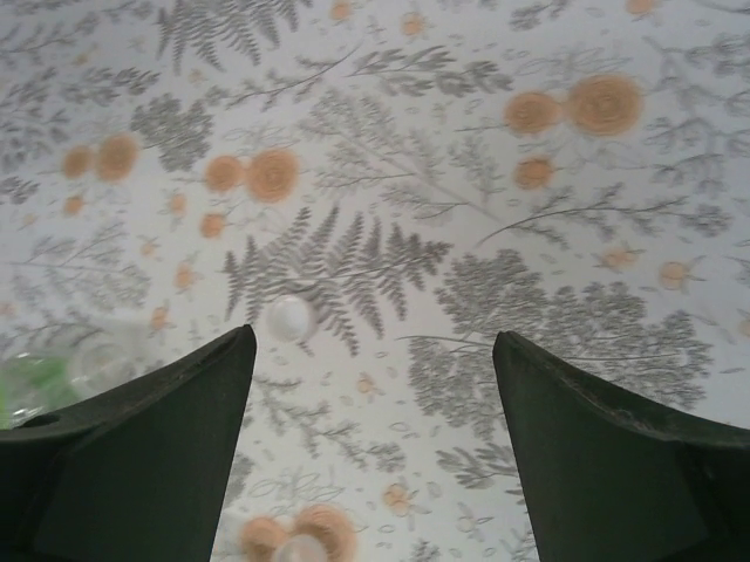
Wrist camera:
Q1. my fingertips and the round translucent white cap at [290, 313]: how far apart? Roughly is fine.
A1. around 0.15 m

